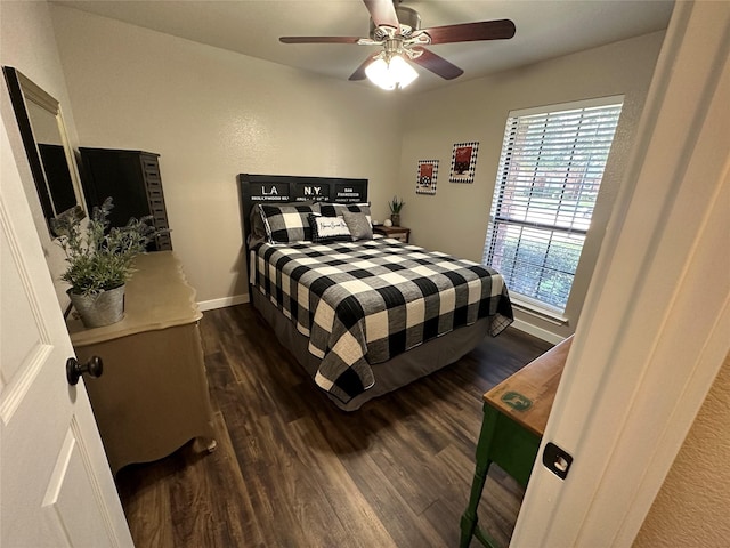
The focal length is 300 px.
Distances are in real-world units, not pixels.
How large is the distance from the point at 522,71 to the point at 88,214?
3666mm

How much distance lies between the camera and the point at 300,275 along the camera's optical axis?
2078 millimetres

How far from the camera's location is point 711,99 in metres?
0.32

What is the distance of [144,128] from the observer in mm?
2486

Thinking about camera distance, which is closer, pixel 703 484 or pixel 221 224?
pixel 703 484

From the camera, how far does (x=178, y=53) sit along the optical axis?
8.15 feet

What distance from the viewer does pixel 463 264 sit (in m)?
2.37

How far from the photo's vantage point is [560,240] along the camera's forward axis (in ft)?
8.86

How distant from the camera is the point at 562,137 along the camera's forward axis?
2576 mm

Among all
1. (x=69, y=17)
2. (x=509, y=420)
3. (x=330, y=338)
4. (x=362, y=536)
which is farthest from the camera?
(x=69, y=17)

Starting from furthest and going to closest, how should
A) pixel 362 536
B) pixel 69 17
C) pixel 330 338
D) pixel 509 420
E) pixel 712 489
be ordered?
pixel 69 17 → pixel 330 338 → pixel 362 536 → pixel 509 420 → pixel 712 489

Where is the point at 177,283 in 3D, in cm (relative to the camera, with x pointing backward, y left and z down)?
(-164, 101, 5)

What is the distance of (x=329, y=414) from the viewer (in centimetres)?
183

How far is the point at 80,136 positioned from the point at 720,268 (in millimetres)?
3356

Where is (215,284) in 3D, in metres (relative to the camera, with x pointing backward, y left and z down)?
(-3.15, 1.56, 0.11)

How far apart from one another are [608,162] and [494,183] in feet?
3.03

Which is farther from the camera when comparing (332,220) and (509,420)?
(332,220)

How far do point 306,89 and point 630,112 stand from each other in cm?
279

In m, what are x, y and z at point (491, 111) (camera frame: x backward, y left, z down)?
(-2.99, -1.25, -1.61)

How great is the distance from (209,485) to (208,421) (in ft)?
0.89

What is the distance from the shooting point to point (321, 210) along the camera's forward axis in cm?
317

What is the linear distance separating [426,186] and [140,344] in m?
3.34
